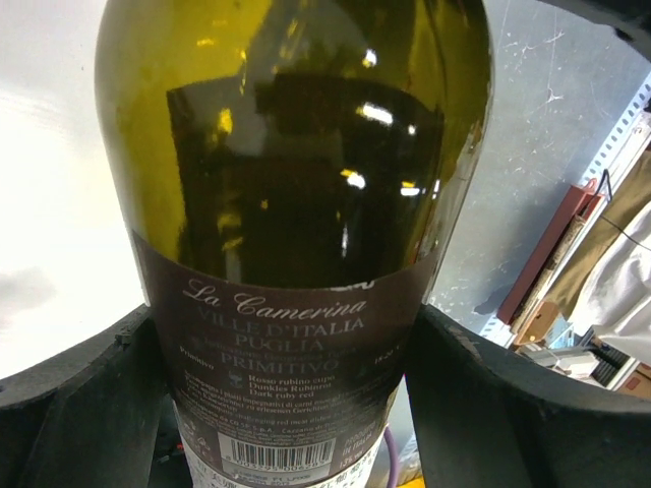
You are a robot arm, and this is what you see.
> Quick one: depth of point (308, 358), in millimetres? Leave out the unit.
80
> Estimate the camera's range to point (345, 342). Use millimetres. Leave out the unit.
80
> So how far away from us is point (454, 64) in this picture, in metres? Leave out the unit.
0.062
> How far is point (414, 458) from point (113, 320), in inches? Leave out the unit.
24.9
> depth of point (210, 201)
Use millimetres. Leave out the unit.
63
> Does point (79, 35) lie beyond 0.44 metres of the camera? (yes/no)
no
